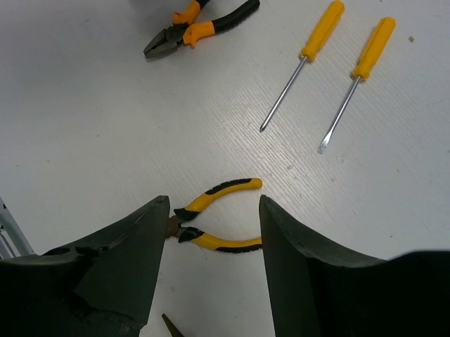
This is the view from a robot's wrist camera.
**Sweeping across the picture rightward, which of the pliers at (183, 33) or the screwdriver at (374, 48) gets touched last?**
the screwdriver

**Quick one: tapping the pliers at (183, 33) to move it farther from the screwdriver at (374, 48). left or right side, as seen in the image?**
right

